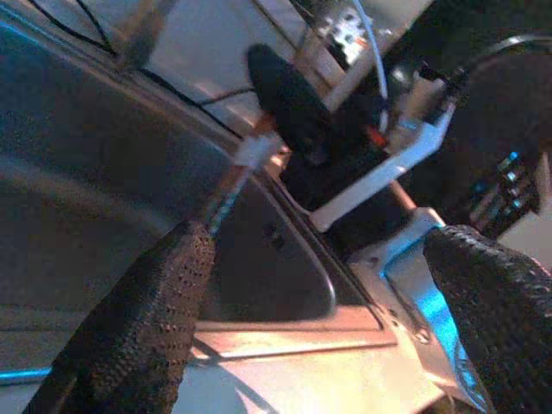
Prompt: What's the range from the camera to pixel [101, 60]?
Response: 44.2 centimeters, roughly.

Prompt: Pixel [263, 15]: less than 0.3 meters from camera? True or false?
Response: False

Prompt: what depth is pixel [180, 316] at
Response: Maybe 7.6 centimeters.

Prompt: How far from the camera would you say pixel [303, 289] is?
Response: 46.1 centimeters or so.

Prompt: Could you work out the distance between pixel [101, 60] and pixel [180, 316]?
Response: roughly 47.1 centimeters

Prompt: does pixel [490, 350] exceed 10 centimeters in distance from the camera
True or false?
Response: False

